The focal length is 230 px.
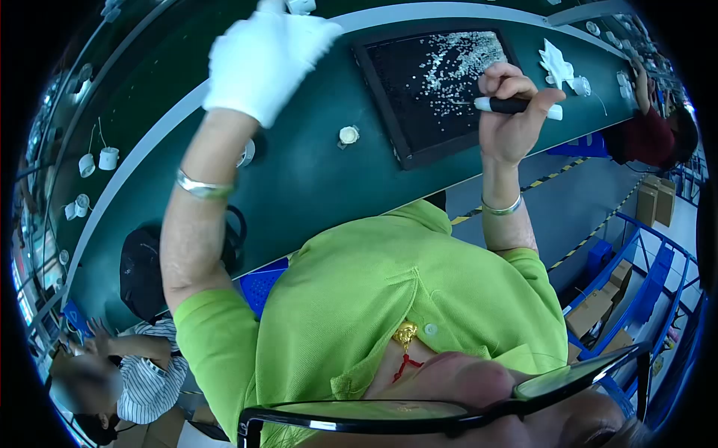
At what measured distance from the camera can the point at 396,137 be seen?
0.980 feet

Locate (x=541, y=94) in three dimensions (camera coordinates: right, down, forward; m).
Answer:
(0.157, -0.126, 0.126)

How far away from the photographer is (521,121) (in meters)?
0.160

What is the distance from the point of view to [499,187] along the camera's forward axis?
23.8 centimetres

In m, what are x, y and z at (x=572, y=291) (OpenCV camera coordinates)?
(2.698, 0.700, 1.984)

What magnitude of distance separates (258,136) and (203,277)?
218 millimetres

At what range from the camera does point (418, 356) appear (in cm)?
17.6

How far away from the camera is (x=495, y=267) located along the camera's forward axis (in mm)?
213

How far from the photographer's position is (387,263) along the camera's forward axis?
0.710 ft

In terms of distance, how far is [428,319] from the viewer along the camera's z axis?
0.195 meters

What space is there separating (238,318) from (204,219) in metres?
0.104

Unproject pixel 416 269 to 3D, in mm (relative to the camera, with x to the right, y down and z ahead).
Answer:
(49, 30, 209)

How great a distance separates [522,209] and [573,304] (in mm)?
1932

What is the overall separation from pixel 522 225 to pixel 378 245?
21.7 cm

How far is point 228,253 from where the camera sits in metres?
0.338

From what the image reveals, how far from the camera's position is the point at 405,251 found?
0.229 meters
